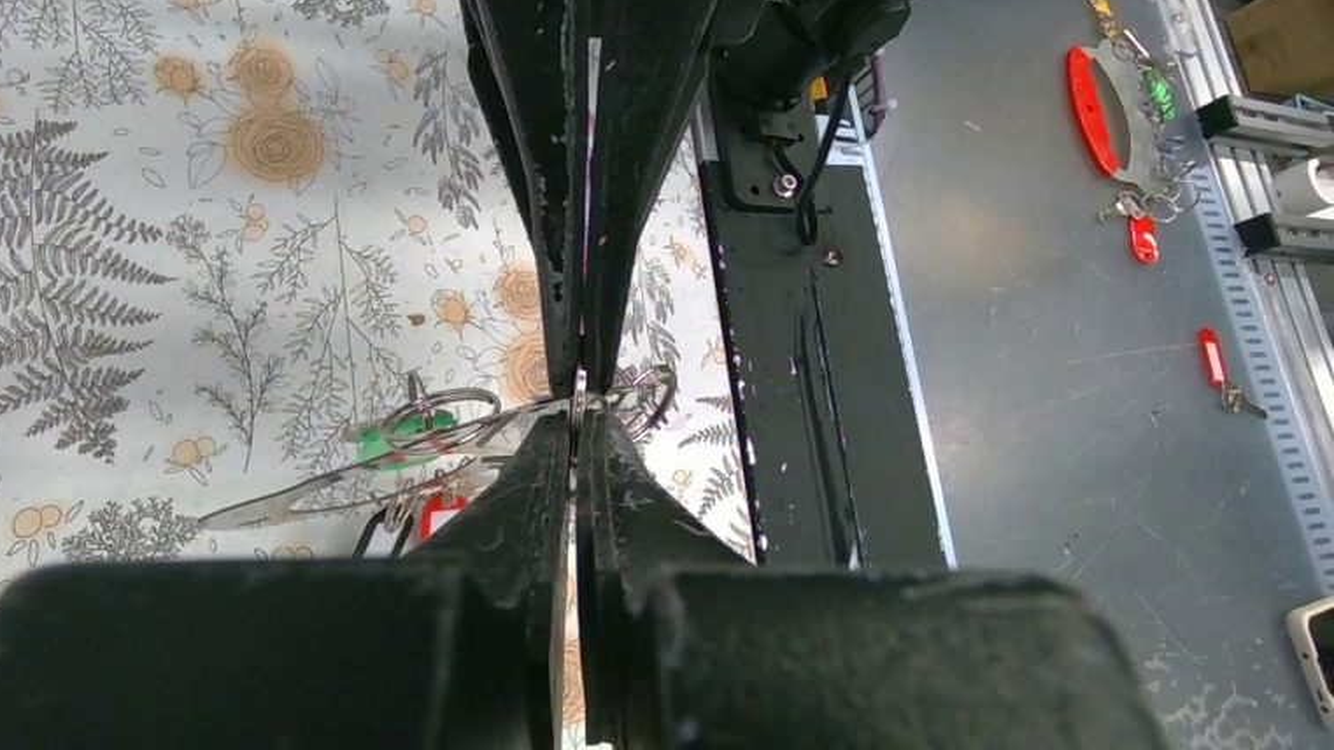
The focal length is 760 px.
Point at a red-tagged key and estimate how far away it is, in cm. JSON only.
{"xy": [1212, 351], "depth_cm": 57.5}
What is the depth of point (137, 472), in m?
0.310
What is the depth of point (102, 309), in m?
0.323
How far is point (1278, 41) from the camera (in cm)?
229.0
